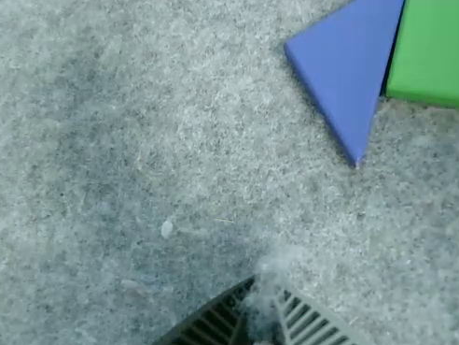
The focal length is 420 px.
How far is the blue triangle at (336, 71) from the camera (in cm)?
13.7
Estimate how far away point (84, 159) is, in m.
0.157
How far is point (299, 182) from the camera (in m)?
0.141
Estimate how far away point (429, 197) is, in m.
0.132
